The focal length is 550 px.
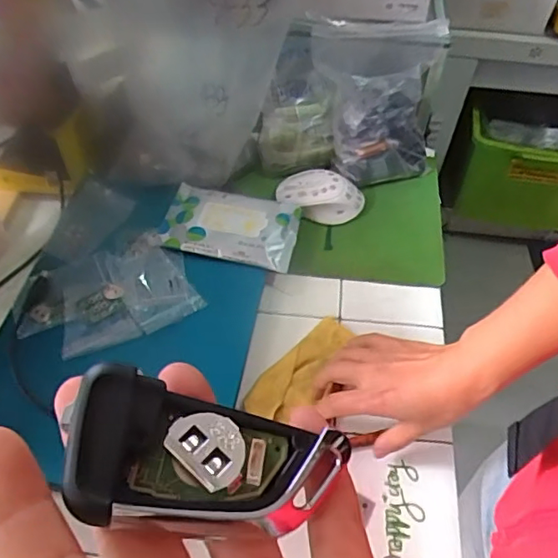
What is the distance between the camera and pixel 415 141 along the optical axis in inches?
25.78

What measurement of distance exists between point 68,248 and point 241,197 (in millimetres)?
190

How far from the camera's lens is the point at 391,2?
0.605 metres

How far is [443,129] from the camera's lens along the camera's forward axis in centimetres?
131.3

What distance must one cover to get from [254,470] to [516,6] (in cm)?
123.5

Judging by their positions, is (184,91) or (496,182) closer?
(184,91)

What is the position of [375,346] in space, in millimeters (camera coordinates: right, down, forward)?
(82, 57, 469)

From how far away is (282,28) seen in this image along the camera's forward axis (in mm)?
576

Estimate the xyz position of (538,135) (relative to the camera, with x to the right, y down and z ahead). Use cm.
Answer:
(63.0, -34.8, 133.4)

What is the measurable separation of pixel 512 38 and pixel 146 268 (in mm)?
976

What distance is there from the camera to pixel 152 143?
597mm

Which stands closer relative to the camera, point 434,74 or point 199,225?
point 199,225

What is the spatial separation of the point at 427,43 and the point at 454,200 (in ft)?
3.193

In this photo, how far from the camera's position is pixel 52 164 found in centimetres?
61.1

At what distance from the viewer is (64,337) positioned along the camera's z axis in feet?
1.680

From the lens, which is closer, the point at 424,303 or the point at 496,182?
the point at 424,303

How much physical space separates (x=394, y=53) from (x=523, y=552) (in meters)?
0.502

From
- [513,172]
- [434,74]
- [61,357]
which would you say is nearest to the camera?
[61,357]

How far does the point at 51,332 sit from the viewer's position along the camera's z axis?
51.3 centimetres

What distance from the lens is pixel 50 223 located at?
624 millimetres

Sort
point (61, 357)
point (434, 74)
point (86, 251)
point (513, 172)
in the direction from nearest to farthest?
point (61, 357) < point (86, 251) < point (434, 74) < point (513, 172)

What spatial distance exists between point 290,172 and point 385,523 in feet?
1.333

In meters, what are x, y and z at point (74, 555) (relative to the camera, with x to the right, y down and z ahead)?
(-0.044, 0.059, 0.118)
